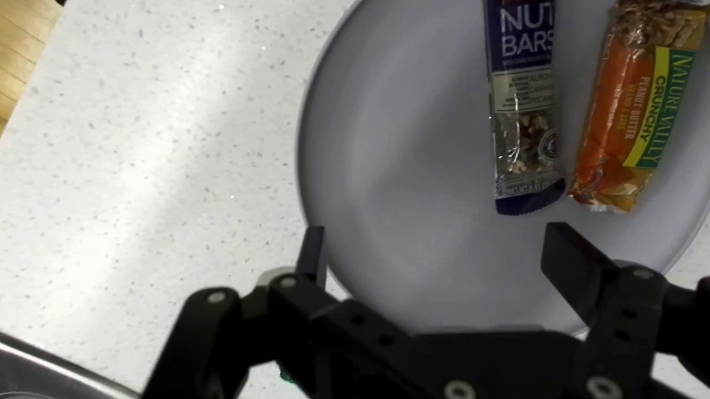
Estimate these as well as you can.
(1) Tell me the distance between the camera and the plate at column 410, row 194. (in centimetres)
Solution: 26.3
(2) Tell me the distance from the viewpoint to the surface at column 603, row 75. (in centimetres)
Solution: 23.4
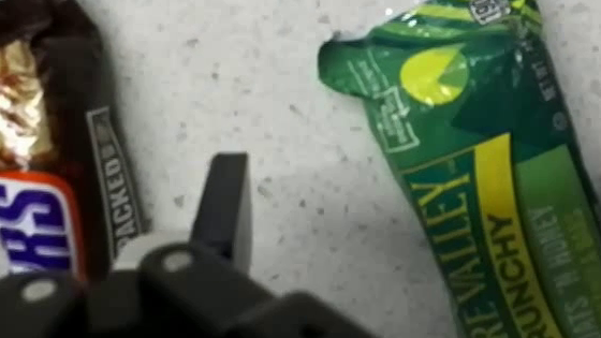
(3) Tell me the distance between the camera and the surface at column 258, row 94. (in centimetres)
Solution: 19.2
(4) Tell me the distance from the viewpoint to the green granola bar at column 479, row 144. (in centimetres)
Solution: 16.3
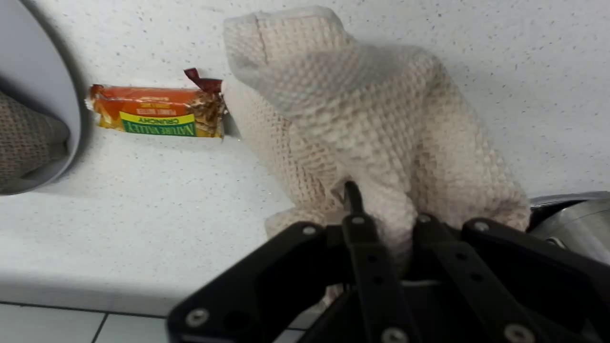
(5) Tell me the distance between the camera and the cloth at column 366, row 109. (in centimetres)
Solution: 13.1
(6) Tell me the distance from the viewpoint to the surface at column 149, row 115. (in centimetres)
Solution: 31.6
